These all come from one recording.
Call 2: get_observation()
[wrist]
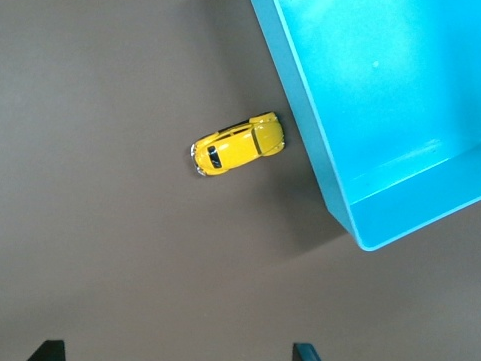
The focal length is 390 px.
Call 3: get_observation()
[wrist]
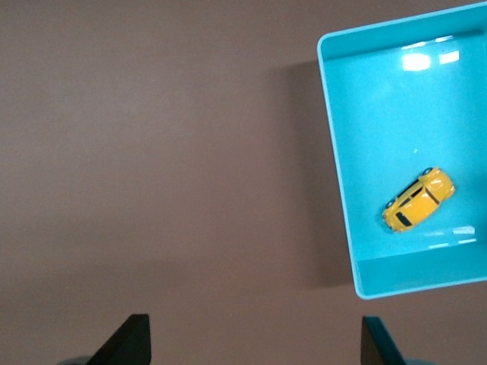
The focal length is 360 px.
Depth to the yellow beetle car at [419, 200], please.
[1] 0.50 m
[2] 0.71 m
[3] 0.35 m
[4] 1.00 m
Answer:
[1] 0.50 m
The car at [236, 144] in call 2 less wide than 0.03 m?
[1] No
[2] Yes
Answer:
[1] No
